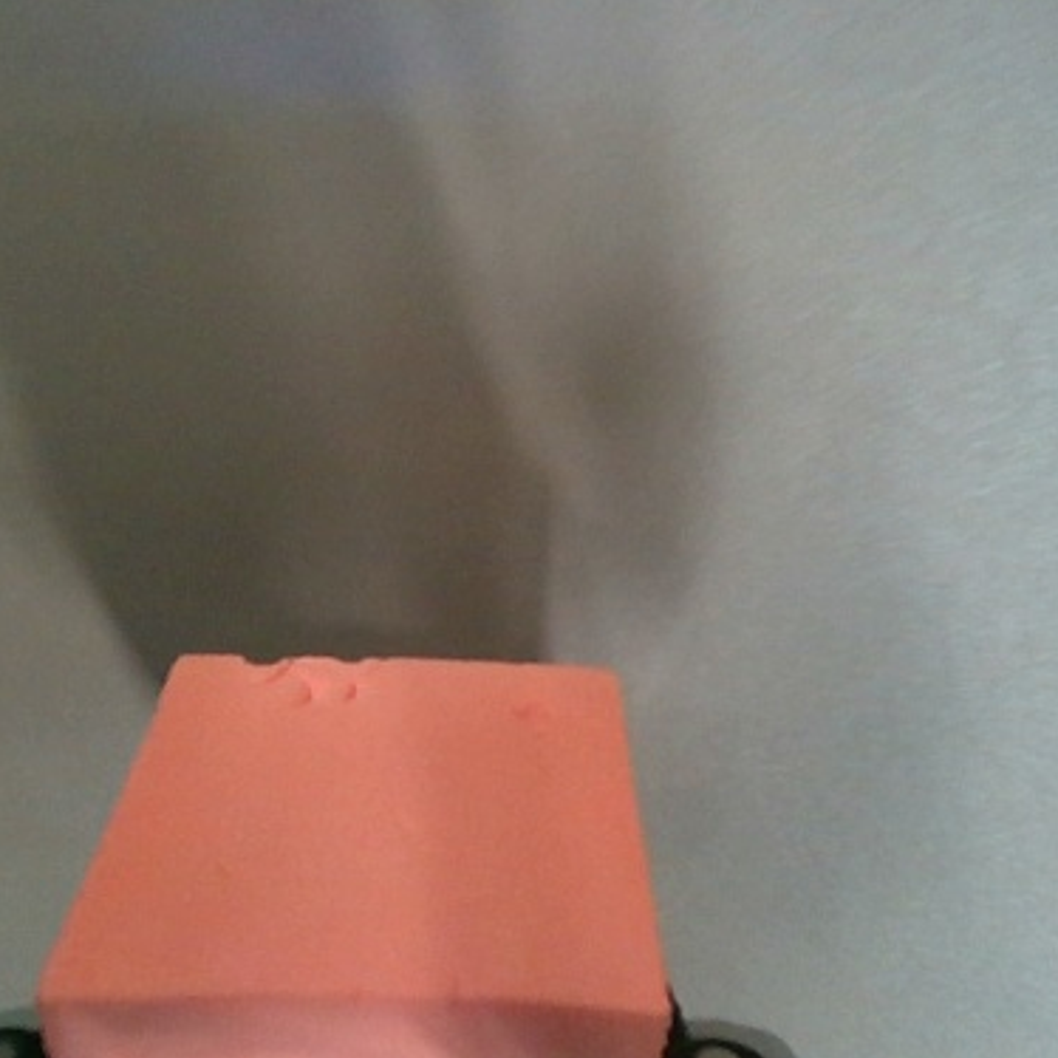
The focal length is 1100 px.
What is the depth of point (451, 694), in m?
0.14
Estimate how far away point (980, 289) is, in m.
0.14
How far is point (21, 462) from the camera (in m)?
0.18
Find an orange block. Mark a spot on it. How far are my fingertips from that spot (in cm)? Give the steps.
Where the fingertips would meet: pixel (386, 989), depth ≈ 16.4 cm
Orange block: pixel (355, 994), depth ≈ 10.2 cm
Forward = object depth − fingertip depth = 10.2 − 16.4 = -6.2 cm
Right of the fingertips ≈ 0.1 cm
Down from the fingertips ≈ -2.3 cm
Straight-line distance = √(forward² + right² + down²) = √((-6.2)² + 0.1² + (-2.3)²) = 6.6 cm
